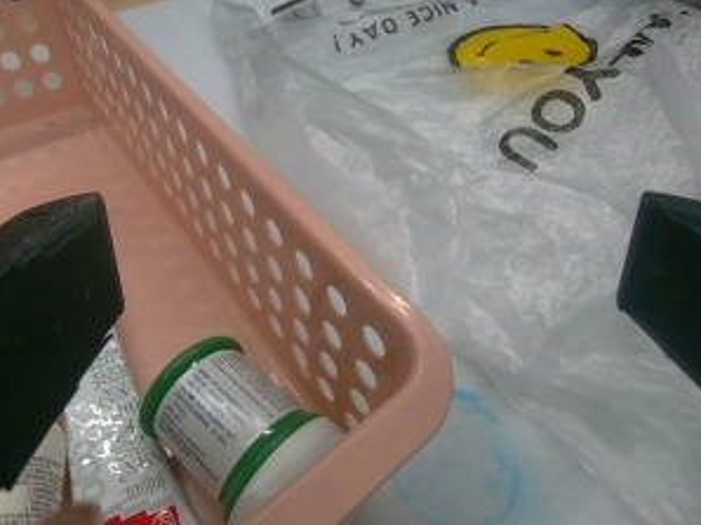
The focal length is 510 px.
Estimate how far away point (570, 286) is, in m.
0.228
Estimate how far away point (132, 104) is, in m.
0.218
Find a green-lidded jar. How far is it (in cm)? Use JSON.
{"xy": [234, 429], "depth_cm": 14.0}
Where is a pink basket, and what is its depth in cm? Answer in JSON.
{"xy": [36, 114], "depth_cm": 28.3}
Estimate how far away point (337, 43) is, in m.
0.355
